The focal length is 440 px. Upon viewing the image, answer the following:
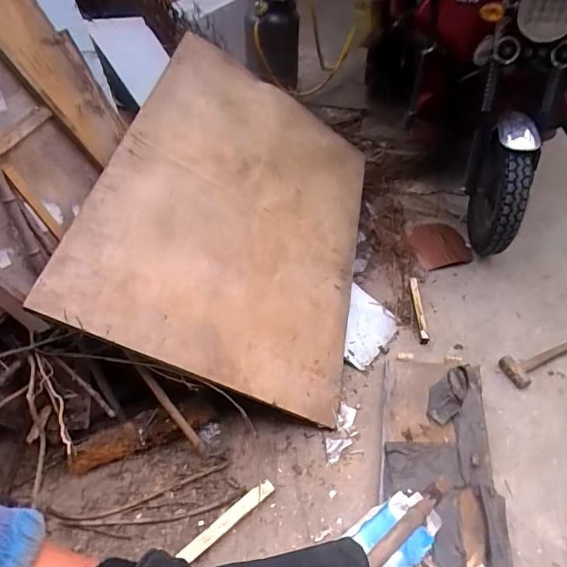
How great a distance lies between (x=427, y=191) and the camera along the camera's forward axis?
1896mm

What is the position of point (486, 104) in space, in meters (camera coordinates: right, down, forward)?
(0.730, -0.643, 1.596)

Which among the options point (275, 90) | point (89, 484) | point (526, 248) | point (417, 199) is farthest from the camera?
point (417, 199)

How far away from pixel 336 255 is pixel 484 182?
0.626 m

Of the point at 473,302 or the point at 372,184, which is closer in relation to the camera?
the point at 473,302

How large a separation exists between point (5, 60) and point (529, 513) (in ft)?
6.229

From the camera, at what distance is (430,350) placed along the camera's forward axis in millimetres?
1470

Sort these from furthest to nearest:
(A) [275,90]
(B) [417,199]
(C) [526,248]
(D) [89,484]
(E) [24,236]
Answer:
(B) [417,199]
(C) [526,248]
(A) [275,90]
(D) [89,484]
(E) [24,236]

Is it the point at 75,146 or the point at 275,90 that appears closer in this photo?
the point at 75,146

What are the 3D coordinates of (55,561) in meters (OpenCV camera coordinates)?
(-0.167, 0.204, 0.325)

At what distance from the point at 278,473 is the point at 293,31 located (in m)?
1.969

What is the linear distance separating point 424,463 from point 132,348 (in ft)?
2.718

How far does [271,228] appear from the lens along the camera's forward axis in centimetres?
141.7

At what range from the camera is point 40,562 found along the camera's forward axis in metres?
0.321

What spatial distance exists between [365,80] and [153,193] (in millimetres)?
1399

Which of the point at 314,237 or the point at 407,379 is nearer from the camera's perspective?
the point at 407,379

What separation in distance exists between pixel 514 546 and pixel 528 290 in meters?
0.828

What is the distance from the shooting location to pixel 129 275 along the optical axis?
1.131m

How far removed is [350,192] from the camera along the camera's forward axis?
5.219 ft

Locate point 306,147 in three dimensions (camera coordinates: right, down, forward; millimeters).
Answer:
(81, -477, 1555)

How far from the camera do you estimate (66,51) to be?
1.369 meters

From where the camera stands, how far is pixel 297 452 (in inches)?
50.99

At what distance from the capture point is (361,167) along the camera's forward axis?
1.699m
